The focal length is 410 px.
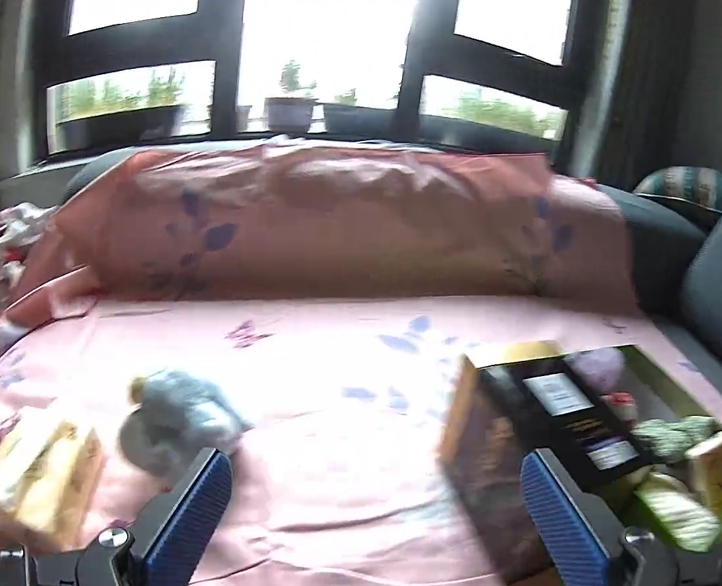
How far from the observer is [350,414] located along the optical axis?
15.28 inches

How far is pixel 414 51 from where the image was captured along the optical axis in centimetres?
111.5

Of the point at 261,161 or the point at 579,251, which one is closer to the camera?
the point at 261,161

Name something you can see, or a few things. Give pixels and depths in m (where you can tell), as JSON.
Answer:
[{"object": "pink pillow", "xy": [327, 228], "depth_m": 0.614}, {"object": "blue plush elephant", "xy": [181, 420], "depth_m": 0.281}, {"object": "black tin", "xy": [526, 439], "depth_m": 0.218}, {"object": "large tissue box", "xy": [41, 480]}]

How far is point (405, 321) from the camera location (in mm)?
555

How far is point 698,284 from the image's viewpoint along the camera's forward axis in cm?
67.9

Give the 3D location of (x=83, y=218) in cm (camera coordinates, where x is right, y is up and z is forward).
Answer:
(-44.0, 13.2, 53.2)

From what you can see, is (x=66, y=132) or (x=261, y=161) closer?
(x=261, y=161)

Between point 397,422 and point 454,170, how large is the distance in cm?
47.7

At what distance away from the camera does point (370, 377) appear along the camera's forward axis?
0.44 meters

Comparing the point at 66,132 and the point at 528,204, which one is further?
the point at 66,132

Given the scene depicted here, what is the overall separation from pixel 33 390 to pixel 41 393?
0.61 inches

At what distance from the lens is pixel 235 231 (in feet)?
1.95

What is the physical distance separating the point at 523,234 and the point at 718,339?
0.50 metres

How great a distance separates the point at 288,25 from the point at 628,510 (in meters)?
1.38

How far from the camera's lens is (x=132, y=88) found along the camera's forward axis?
3.414 feet

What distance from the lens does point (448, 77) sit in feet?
3.87

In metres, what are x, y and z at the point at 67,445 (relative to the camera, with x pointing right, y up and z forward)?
(-0.241, -0.113, 0.250)
